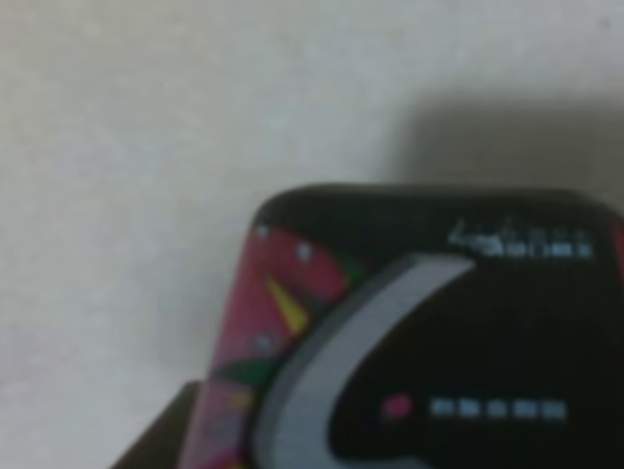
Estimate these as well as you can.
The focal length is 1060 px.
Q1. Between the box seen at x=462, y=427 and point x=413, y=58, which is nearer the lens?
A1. the box seen at x=462, y=427

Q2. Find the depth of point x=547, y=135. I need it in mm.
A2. 147 mm

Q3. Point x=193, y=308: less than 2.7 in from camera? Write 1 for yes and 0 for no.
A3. 0

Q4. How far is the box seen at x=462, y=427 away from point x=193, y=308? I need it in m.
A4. 0.074 m

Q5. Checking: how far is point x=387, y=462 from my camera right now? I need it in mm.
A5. 87 mm

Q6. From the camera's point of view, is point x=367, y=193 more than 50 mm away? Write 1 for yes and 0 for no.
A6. 1

